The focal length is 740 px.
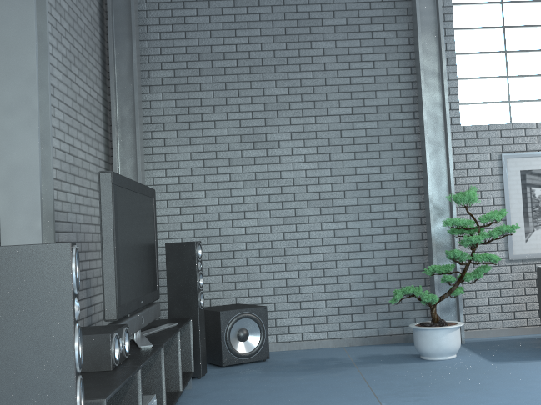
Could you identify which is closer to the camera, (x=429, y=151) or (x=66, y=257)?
(x=66, y=257)

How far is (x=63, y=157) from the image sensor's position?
5.36 m

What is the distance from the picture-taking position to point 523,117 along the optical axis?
7.14 m

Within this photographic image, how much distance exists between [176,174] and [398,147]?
2.09 meters

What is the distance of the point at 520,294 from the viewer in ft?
22.5

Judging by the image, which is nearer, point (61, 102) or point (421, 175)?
point (61, 102)

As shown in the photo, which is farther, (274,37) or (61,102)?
(274,37)

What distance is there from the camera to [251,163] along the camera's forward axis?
22.7 ft

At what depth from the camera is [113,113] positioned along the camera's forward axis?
6.65 metres

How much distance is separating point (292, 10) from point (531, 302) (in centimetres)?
357

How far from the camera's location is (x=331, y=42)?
6.99 m

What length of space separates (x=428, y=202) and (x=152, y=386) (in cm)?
350

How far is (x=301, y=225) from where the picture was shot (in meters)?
6.90

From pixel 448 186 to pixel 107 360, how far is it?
4.24 metres

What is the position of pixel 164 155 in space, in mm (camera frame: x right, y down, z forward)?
(-981, -439, 6937)

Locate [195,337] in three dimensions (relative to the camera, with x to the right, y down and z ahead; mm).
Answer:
(-567, 1023, 5690)

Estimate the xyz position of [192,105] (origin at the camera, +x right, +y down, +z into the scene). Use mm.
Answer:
(-723, -910, 6959)

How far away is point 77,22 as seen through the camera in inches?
233

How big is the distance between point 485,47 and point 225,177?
2874 mm

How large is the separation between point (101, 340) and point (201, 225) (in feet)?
12.0

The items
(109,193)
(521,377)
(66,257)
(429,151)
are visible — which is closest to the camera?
(66,257)

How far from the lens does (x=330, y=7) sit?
7.00m

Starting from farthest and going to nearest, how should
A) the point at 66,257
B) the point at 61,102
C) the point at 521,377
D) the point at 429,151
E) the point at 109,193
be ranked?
the point at 429,151, the point at 61,102, the point at 521,377, the point at 109,193, the point at 66,257
